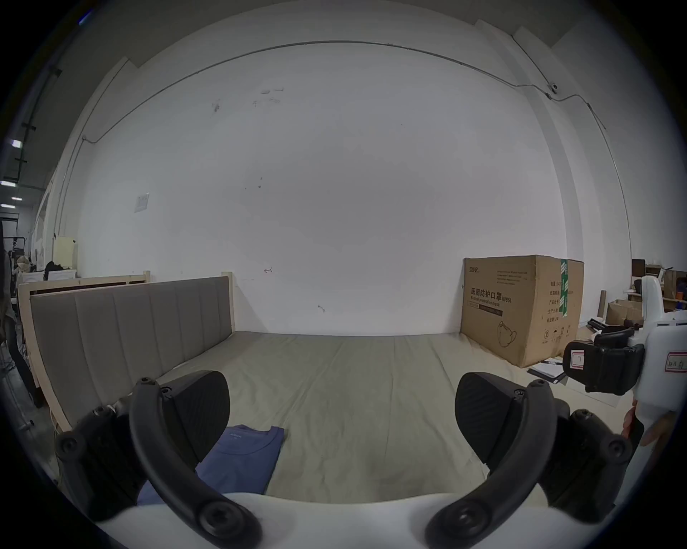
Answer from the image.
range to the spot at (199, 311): 0.825 m
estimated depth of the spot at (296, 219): 1.196 m
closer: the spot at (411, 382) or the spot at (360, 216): The spot at (411, 382)
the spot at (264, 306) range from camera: 1.210 m
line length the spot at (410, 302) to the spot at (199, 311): 1.189 m
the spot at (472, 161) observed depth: 1.168 m
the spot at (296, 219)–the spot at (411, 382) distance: 1.058 m
